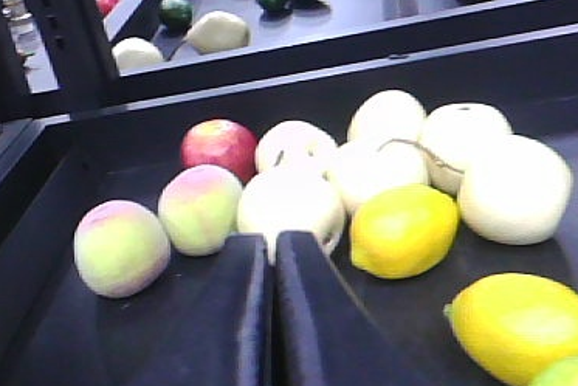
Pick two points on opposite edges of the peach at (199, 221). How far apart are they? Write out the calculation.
True size: about 7.9 cm
Edges: (199, 165), (199, 255)
Size in the image = 255 - 165 = 90 px
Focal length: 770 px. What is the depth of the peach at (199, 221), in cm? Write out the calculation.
Depth = focal length * true size / size in the image = 770 * 7.9 / 90 = 67.6 cm
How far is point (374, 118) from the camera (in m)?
0.69
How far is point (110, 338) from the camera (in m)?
0.59
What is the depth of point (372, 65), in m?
0.80
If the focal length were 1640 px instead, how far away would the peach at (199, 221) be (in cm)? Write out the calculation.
Depth = focal length * true size / size in the image = 1640 * 7.9 / 90 = 144.0 cm
